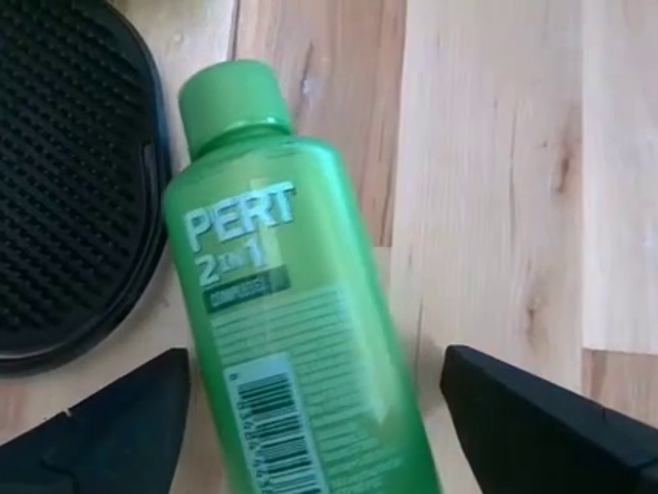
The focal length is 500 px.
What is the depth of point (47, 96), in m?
0.12
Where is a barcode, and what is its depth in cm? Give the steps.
Position in the image: (280, 453)
Opposite edges: (246, 458), (311, 441)
Size in the image = √((311 - 246)² + (458 - 441)²) = 67 px
Actual size ≈ 1.2 cm
Depth = focal length · actual size / size in the image = 500 · 1.2 / 67 = 9.0 cm
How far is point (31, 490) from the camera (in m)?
0.05
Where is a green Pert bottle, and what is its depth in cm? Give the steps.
Position in the image: (328, 460)
Opposite edges: (194, 338), (380, 292)
Size in the image = √((380 - 194)² + (338 - 292)²) = 192 px
Actual size ≈ 3.5 cm
Depth = focal length · actual size / size in the image = 500 · 3.5 / 192 = 9.1 cm
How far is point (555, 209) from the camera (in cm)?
11.8
